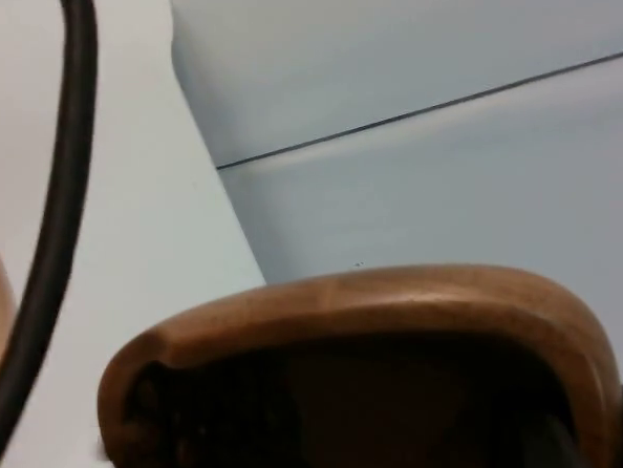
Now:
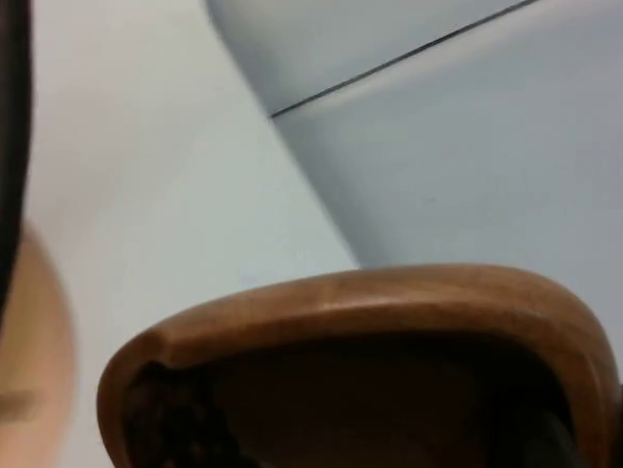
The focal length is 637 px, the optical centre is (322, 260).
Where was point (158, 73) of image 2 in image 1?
[112, 119]
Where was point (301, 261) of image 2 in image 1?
hidden
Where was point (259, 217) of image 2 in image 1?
[193, 266]
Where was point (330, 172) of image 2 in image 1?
[266, 230]
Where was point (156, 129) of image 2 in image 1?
[104, 171]
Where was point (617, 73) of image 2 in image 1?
[529, 176]
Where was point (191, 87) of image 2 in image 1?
[142, 135]
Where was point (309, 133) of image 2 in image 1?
[250, 191]
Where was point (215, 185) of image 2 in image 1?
[154, 230]
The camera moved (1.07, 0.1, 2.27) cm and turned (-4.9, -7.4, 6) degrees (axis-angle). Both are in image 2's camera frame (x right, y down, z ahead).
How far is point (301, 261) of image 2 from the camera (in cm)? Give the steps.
Same point in image 1: hidden, so can't triangulate
Depth by eye ≈ 50.5 cm
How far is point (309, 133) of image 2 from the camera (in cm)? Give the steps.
Same point in image 1: (250, 191)
Lens distortion: small
With the camera's turn undone = (250, 191) rotated by (4.9, 7.4, -6) degrees = (322, 140)
Shift in x = 322 − 309 = 13 px
Pixels from centre = 322 − 322 = 0 px
Depth = (focal length × move right − pixels from centre × move ahead) / shift = (637 × 1.07 − 0 × 2.27) / 13 = (681.59 − 0) / 13 = 681.59 / 13 = 52.4 cm
